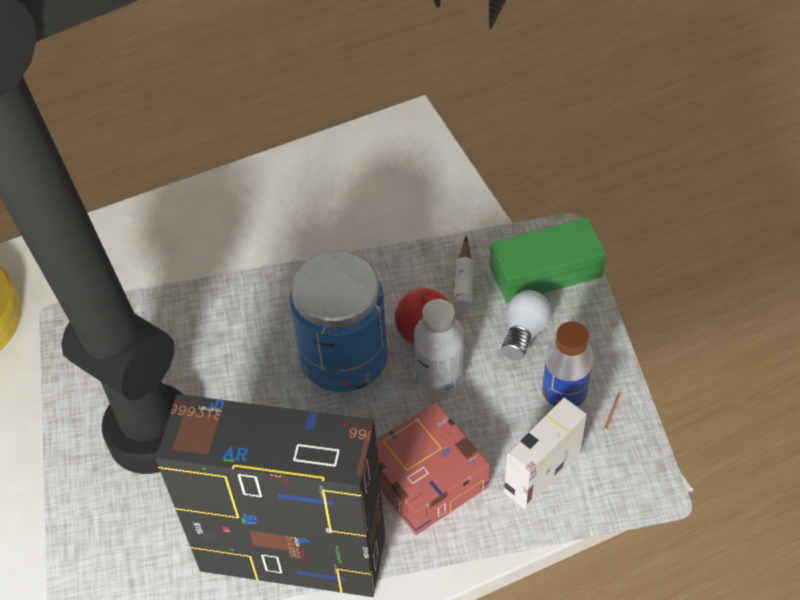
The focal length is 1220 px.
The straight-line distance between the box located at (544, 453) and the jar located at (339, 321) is 8.8 inches.
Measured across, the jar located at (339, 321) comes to 3.4 inches.
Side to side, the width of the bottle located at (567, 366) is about 1.6 inches.
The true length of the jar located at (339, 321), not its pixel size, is 5.7 inches.
